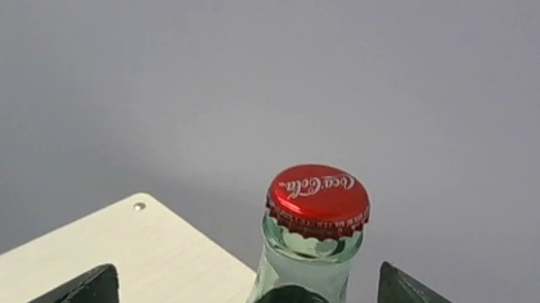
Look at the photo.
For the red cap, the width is 2.7 centimeters.
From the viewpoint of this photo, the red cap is 13.1 centimeters away.
